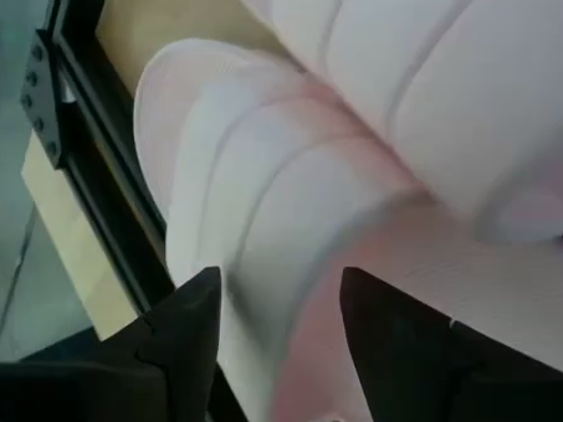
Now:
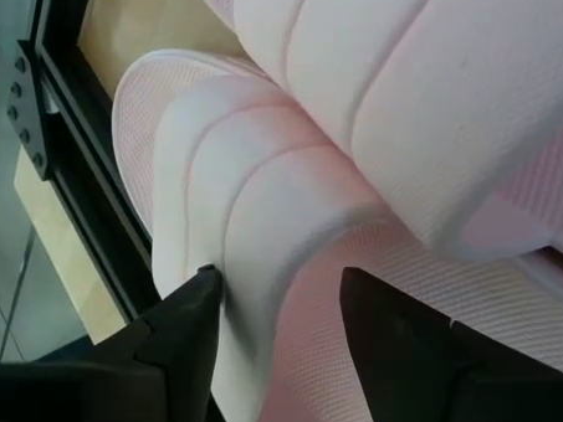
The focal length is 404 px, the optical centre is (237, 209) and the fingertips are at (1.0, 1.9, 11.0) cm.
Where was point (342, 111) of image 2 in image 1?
[382, 103]
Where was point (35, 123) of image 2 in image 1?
[50, 112]
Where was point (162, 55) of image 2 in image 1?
[188, 44]
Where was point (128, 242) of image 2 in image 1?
[140, 233]
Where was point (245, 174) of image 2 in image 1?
[276, 166]
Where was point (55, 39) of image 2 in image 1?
[74, 28]
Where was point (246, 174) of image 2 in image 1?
[277, 166]
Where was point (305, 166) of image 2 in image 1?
[340, 158]
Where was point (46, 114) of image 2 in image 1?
[62, 103]
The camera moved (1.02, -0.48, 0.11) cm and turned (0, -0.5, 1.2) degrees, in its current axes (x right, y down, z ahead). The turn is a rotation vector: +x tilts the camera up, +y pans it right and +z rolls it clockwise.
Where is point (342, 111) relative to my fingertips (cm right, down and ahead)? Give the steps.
In image 1: (382, 103)
Lens distortion: small
Corrected for the turn = (382, 103) rotated by (0, 0.5, -1.2) degrees = (384, 100)
Disparity in x = 384 - 342 = 42 px
Pixels from centre = 384 - 237 = 147 px
Depth = (focal length × move right - pixels from centre × move ahead) / disparity = (404 × 1.02 - 147 × 0.11) / 42 = (412.08 - 16.17) / 42 = 395.91 / 42 = 9.4 cm
Right of the camera = (x - centre x) × depth / focal length = (342 - 237) × 9.4 / 404 = 2.4 cm
Down from the camera = (y - centre y) × depth / focal length = (111 - 209) × 9.4 / 404 = -2.3 cm
From the fingertips = (right, down, depth) - fingertips = (2.4, -2.3, 9.4) - (1.0, 1.9, 11.0) = (1.4, -4.2, -1.6) cm
Between the fingers? no
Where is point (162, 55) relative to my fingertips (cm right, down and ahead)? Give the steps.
In image 1: (188, 44)
Lens distortion: small
Corrected for the turn = (188, 44) rotated by (0, 0.5, -1.2) degrees = (188, 45)
Disparity in x = 188 - 162 = 26 px
Pixels from centre = 188 - 237 = -49 px
Depth = (focal length × move right - pixels from centre × move ahead) / disparity = (404 × 1.02 - (-49) × 0.11) / 26 = (412.08 - (-5.39)) / 26 = 417.47 / 26 = 16.1 cm
Right of the camera = (x - centre x) × depth / focal length = (162 - 237) × 16.1 / 404 = -3.0 cm
Down from the camera = (y - centre y) × depth / focal length = (55 - 209) × 16.1 / 404 = -6.1 cm
From the fingertips = (right, down, depth) - fingertips = (-3.0, -6.1, 16.1) - (1.0, 1.9, 11.0) = (-4.0, -8.0, 5.1) cm
Between the fingers? no
